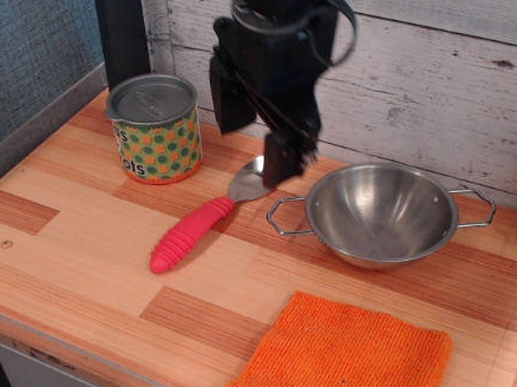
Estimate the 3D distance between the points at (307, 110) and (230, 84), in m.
0.07
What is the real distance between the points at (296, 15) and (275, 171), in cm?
8.9
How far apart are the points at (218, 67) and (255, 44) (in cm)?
5.4
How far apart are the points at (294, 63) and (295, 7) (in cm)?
3.5
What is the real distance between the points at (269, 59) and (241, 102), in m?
0.08
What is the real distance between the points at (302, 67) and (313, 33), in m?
0.02
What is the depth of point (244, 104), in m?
0.45
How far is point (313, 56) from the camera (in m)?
0.39
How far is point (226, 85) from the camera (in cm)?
42.9
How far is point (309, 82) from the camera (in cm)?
39.6
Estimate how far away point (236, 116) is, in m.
0.46
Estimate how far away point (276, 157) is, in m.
0.40
